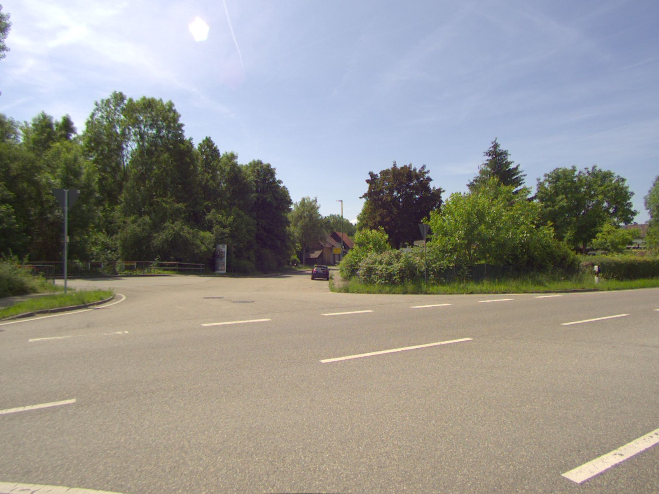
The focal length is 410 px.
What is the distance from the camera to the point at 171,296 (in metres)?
14.1

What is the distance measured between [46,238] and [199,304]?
26.6m

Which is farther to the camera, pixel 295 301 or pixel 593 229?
pixel 593 229

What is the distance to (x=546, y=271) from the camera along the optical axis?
65.5 ft

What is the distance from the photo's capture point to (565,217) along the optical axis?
64710mm

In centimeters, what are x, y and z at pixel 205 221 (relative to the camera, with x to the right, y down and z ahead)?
(-1303, -256, 4196)

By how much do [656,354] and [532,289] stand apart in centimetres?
1118

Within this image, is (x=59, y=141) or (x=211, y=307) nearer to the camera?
(x=211, y=307)

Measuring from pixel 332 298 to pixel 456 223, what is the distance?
837 cm

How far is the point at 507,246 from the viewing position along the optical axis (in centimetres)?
2033

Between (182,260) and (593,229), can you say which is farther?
(593,229)

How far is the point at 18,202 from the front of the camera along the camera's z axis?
3030cm

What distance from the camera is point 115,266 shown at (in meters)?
35.9

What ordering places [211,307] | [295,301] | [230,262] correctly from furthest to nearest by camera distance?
1. [230,262]
2. [295,301]
3. [211,307]

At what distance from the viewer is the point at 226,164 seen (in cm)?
4805

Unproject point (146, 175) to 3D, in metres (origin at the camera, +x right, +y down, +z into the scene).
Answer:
(-23.26, -8.65, 50.20)

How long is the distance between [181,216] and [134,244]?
9.13 m

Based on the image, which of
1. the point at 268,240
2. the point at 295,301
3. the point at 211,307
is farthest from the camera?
the point at 268,240

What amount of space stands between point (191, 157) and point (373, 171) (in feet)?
72.4

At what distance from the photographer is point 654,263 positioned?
27798mm

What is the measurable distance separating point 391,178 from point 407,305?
125ft

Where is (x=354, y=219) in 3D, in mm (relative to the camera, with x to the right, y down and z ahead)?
(4737, -5154, 79118)

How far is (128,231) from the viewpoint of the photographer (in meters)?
34.7
